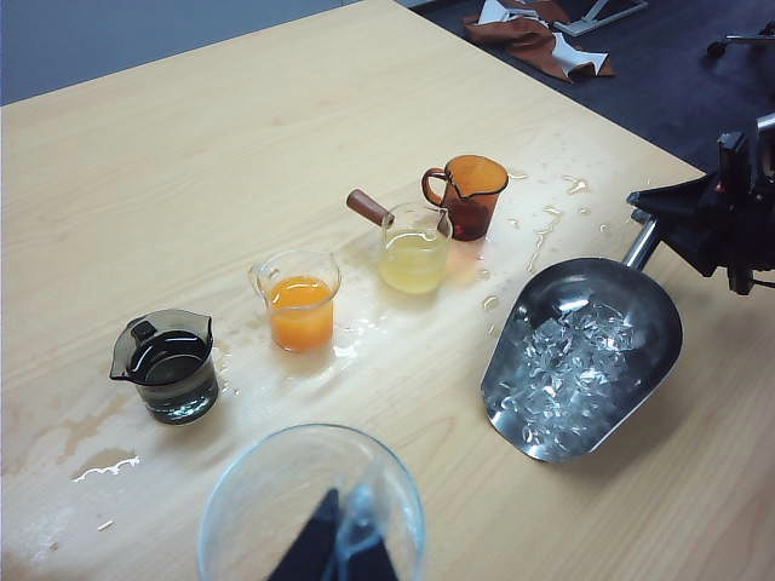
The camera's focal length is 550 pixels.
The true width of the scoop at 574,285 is 166 mm.
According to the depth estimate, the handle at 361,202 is 488 mm from the camera.
